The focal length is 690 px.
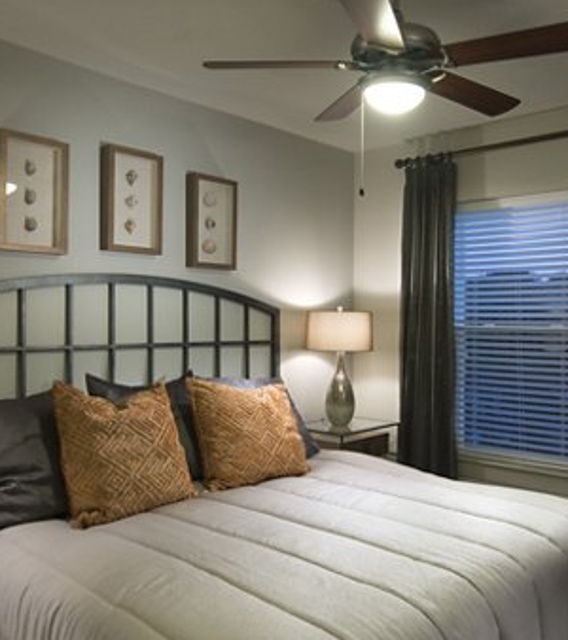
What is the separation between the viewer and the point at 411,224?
4.44 meters

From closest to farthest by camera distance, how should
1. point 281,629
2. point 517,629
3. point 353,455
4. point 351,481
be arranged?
point 281,629 → point 517,629 → point 351,481 → point 353,455

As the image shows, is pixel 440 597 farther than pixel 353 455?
No

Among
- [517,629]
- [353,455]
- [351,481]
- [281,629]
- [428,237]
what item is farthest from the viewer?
[428,237]

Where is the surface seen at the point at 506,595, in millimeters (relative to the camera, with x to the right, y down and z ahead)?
(645, 799, 1879)

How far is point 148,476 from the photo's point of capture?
267 centimetres

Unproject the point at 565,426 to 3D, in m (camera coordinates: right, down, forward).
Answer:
(1.63, 0.62, 3.84)

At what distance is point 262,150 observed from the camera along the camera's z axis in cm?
434

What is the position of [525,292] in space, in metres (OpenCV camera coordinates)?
(1.45, -0.15, 4.07)

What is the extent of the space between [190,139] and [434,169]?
58.8 inches

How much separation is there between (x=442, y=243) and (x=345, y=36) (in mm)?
1563

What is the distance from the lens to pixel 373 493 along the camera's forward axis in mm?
2806

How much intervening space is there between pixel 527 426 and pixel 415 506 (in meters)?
1.72

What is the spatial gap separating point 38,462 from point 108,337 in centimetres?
102

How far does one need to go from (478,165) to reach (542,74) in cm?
89

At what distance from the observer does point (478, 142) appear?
4277mm

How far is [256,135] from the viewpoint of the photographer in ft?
14.1

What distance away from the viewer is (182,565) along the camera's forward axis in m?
1.97

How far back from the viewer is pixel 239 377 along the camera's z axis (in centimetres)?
401

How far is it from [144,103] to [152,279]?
88cm

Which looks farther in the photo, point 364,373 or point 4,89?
point 364,373

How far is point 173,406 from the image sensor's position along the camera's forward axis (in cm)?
324

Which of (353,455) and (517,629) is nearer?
(517,629)
